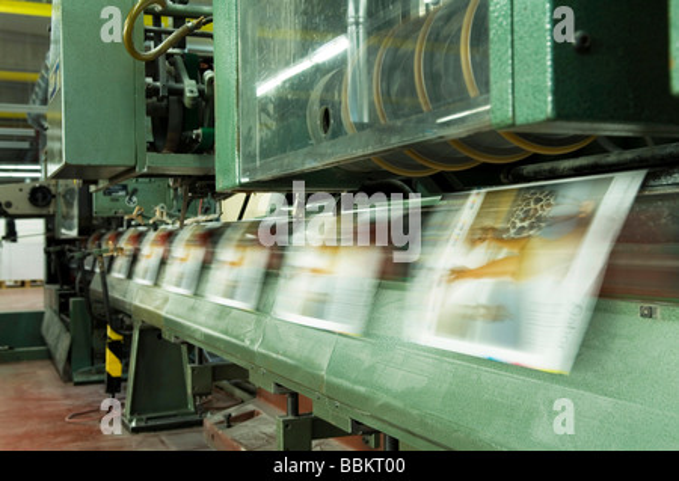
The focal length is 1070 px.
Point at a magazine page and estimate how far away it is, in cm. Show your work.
Pixel: (518, 269)
Edge pixels: (415, 341), (645, 172)
Apparent span = √((645 - 415)² + (341 - 172)²) = 285 px
Actual span ≈ 34.0 cm
Distance = focal length × actual span / apparent span = 1070 × 34.0 / 285 = 127.6 cm
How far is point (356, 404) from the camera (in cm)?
138.8
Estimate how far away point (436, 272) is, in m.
1.346
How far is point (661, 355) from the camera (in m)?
1.193
